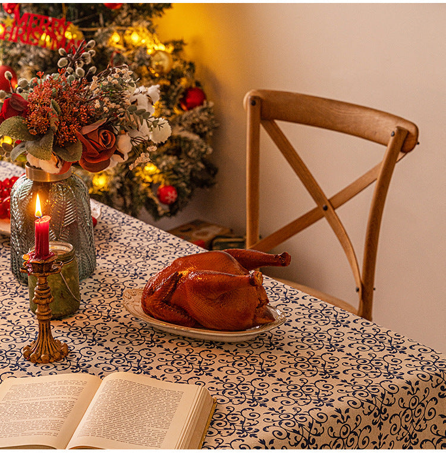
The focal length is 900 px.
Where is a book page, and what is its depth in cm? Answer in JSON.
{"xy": [135, 413], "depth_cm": 136.2}
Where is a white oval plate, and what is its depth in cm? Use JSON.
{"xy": [197, 332], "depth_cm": 155.8}
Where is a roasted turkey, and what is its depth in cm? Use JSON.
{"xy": [212, 290], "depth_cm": 151.6}
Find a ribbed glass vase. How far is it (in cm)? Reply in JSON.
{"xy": [60, 211], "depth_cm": 174.2}
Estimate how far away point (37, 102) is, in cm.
161.8
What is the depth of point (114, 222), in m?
2.144
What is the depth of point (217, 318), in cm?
154.4
